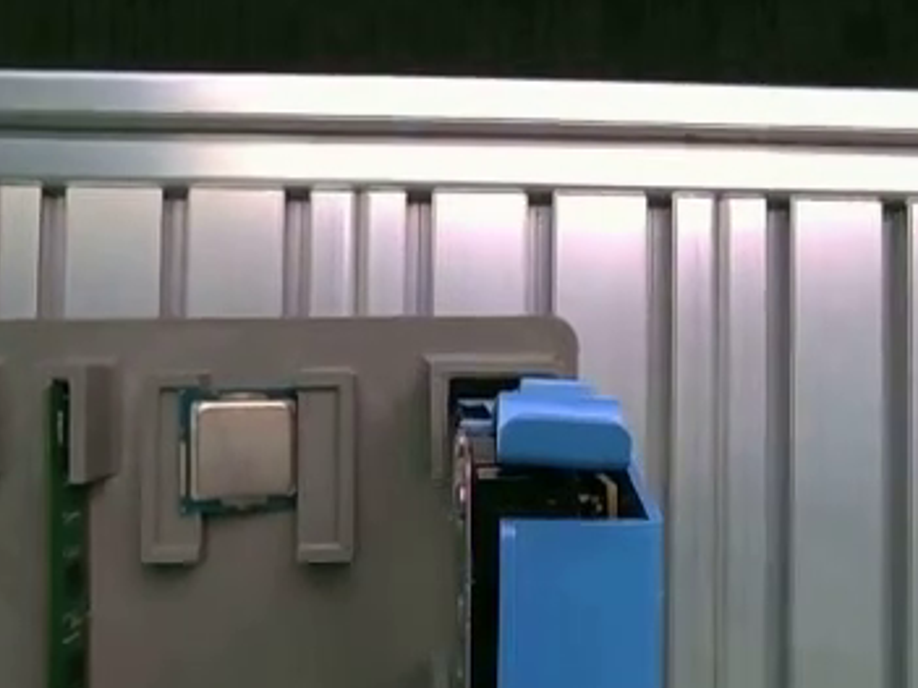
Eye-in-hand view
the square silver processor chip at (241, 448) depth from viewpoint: 31.7 centimetres.
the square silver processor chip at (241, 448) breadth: 3.1 centimetres.
